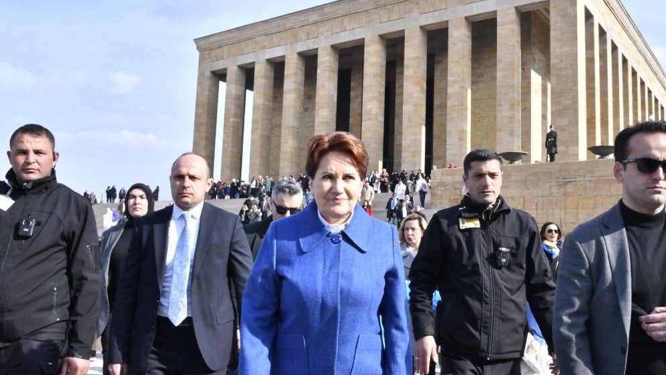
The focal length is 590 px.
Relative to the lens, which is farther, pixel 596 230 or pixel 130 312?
pixel 130 312

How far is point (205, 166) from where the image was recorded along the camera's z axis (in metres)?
3.47

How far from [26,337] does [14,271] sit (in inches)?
13.7

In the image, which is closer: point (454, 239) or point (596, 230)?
point (596, 230)

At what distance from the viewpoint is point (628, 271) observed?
222 cm

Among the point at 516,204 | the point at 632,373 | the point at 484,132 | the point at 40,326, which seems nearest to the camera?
the point at 632,373

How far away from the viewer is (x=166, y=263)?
3310 millimetres

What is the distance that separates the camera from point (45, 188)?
3425mm

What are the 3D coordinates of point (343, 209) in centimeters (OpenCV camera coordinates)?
(4, 8, 223)

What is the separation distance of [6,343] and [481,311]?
8.19 feet

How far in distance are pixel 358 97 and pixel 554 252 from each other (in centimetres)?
2712

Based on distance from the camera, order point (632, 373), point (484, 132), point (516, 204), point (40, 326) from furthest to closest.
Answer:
point (484, 132) → point (516, 204) → point (40, 326) → point (632, 373)

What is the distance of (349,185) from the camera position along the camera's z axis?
2.25 metres

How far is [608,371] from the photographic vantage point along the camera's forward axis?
2.19m

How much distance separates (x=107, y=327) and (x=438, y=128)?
25.6 m

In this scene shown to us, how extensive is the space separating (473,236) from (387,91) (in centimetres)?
3170

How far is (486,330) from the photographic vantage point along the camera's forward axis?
3.20 metres

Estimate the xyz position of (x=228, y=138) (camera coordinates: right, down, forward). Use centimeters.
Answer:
(-594, -279, 3385)

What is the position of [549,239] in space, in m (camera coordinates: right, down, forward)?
(2.48, 0.60, 6.65)

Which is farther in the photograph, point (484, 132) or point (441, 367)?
point (484, 132)

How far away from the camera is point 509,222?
348cm

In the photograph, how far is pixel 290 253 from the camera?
7.28 ft

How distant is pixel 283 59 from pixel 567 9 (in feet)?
51.4
